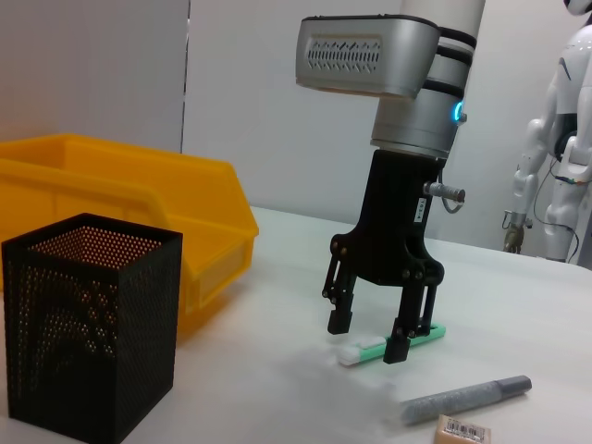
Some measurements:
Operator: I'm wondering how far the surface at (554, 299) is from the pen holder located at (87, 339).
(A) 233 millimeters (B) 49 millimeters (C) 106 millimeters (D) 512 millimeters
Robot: D
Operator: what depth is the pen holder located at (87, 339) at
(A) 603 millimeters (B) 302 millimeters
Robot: B
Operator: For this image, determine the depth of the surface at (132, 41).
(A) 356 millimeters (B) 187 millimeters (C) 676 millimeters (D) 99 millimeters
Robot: C
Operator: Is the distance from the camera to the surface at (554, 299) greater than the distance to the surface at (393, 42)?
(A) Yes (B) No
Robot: A
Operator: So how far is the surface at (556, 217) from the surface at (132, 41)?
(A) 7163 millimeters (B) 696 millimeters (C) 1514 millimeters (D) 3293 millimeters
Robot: C
